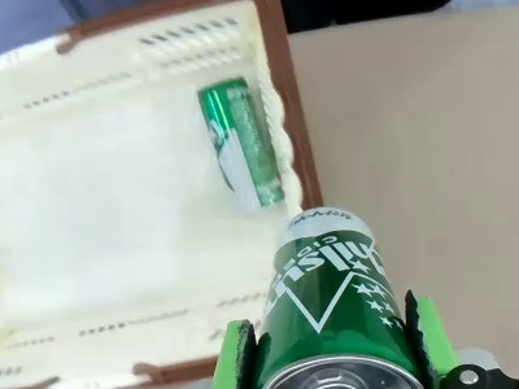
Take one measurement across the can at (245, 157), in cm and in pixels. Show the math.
Real span ≈ 12.7 cm
Edges: (220, 82), (262, 206)
Span in pixels = √((262 − 220)² + (206 − 82)²) = 131 px
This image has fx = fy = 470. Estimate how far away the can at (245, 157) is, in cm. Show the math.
Distance = focal length × real span ÷ span in pixels = 470 × 12.7 ÷ 131 = 45.6 cm
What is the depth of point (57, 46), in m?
0.29
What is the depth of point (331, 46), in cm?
49.4
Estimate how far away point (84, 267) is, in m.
0.48
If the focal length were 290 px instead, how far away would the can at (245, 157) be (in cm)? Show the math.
Distance = focal length × real span ÷ span in pixels = 290 × 12.7 ÷ 131 = 28.1 cm
